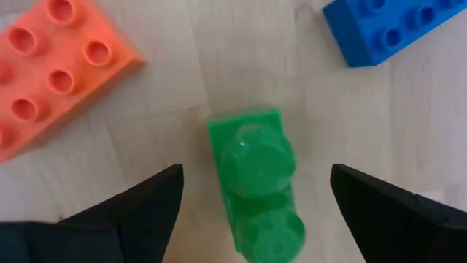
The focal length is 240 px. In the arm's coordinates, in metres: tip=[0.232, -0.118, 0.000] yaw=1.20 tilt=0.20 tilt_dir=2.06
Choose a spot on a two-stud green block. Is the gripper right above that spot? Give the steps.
Two-stud green block: pixel (255, 175)
Spot straight below the gripper: (258, 173)
Offset right in the picture: about -0.006 m
Offset up in the picture: about 0.007 m
Picture right, in the arm's axes = (cos(yaw), sin(yaw)) = (cos(1.20), sin(1.20)) = (0.362, 0.932)
Picture up, in the arm's axes = (-sin(yaw), cos(yaw)) = (-0.932, 0.362)
Move = offset right * picture right + offset up * picture up = -0.006 * (0.362, 0.932) + 0.007 * (-0.932, 0.362) = (-0.009, -0.003) m
Target = tip + move = (0.232, -0.118) + (-0.009, -0.003) = (0.223, -0.121) m
Length of the move = sqrt((-0.009)^2 + (-0.003)^2) = 0.009 m
Lined up (within 0.02 m)? 0.009 < 0.02, so yes
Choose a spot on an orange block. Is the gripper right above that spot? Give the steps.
Orange block: pixel (50, 69)
Spot straight below the gripper: (258, 173)
Offset right in the picture: about -0.077 m
Offset up in the picture: about 0.045 m
Picture right, in the arm's axes = (cos(yaw), sin(yaw)) = (cos(1.20), sin(1.20)) = (0.362, 0.932)
Picture up, in the arm's axes = (-sin(yaw), cos(yaw)) = (-0.932, 0.362)
Move = offset right * picture right + offset up * picture up = -0.077 * (0.362, 0.932) + 0.045 * (-0.932, 0.362) = (-0.070, -0.055) m
Target = tip + move = (0.232, -0.118) + (-0.070, -0.055) = (0.162, -0.173) m
Length of the move = sqrt((-0.070)^2 + (-0.055)^2) = 0.089 m
Lined up (within 0.02 m)? 0.089 >= 0.02, so no
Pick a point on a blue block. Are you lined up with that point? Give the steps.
Blue block: pixel (383, 29)
Spot straight below the gripper: (258, 173)
Offset right in the picture: about 0.050 m
Offset up in the picture: about 0.062 m
Picture right, in the arm's axes = (cos(yaw), sin(yaw)) = (cos(1.20), sin(1.20)) = (0.362, 0.932)
Picture up, in the arm's axes = (-sin(yaw), cos(yaw)) = (-0.932, 0.362)
Move = offset right * picture right + offset up * picture up = 0.050 * (0.362, 0.932) + 0.062 * (-0.932, 0.362) = (-0.040, 0.069) m
Target = tip + move = (0.232, -0.118) + (-0.040, 0.069) = (0.192, -0.049) m
Length of the move = sqrt((-0.040)^2 + 0.069^2) = 0.080 m
Lined up (within 0.02 m)? 0.080 >= 0.02, so no
